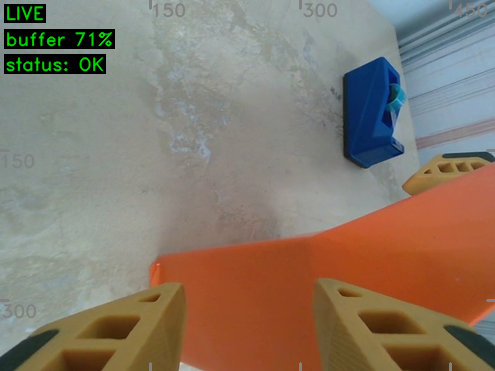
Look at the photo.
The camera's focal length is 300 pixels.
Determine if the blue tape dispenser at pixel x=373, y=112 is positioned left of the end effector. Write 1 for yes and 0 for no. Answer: 0
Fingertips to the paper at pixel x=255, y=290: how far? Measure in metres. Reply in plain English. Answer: Distance from the fingertips to the paper at pixel x=255, y=290: 0.060 meters.
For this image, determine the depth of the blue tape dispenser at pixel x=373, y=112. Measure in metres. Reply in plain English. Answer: The camera is separated from the blue tape dispenser at pixel x=373, y=112 by 0.432 meters.
